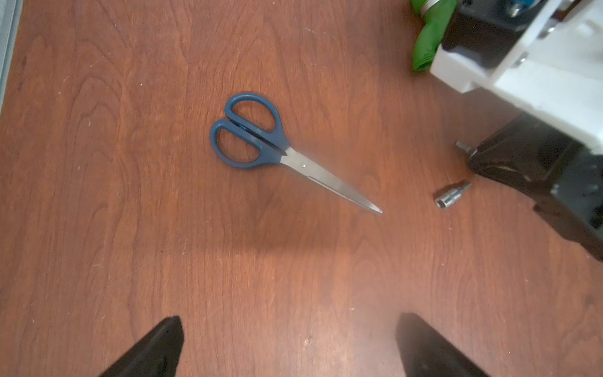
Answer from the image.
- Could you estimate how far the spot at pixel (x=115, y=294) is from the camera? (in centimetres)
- roughly 19.4 cm
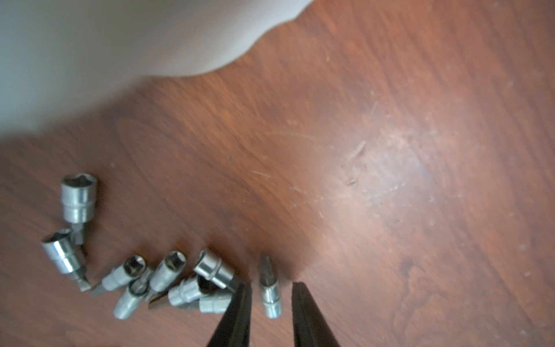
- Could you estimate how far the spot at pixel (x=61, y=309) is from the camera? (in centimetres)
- roughly 11.9 cm
